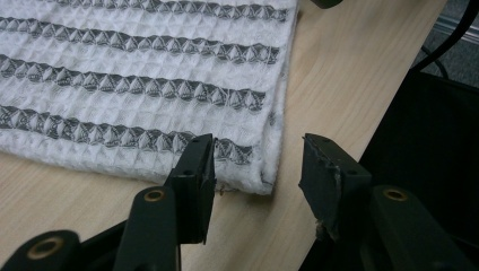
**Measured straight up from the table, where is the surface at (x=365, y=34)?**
0.0 cm.

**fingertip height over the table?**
1.6 cm.

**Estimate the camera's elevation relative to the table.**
12.3 cm.

